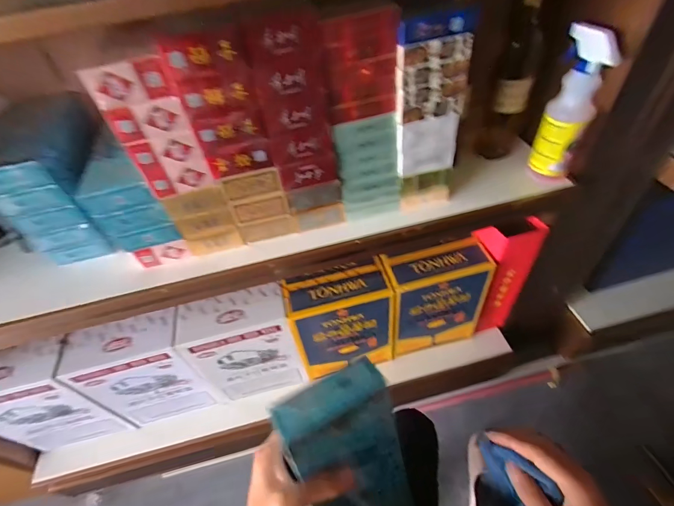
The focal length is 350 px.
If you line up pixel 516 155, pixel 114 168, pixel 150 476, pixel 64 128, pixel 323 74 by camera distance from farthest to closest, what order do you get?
pixel 150 476, pixel 516 155, pixel 64 128, pixel 114 168, pixel 323 74

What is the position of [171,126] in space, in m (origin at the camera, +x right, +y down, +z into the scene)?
(-0.212, -0.162, 0.447)

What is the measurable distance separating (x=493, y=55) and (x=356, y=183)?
32.3 cm

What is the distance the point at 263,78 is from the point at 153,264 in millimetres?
367

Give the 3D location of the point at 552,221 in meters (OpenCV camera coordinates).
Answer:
(0.627, -0.092, 1.021)

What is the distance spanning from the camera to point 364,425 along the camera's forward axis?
29.2 centimetres

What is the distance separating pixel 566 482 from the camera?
0.300 m

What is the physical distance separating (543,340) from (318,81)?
116.2cm

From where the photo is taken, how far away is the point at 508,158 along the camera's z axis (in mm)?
717

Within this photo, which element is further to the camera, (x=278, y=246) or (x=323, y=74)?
(x=278, y=246)

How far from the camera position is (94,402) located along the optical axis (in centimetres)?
80.2

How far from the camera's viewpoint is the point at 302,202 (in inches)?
22.87

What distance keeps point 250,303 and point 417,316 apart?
0.408m

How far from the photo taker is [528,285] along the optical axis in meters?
1.192

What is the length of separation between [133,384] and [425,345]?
2.465ft

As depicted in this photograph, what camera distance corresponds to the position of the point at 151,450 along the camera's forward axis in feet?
3.319

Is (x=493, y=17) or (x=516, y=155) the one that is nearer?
(x=493, y=17)

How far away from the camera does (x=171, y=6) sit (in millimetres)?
360

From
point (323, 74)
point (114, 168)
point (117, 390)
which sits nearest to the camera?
point (323, 74)

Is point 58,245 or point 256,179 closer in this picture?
point 256,179

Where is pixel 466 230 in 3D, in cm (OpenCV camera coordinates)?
(30.1, -5.3, 81.6)

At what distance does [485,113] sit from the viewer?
656 millimetres

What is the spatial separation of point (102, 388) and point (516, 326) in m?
1.263
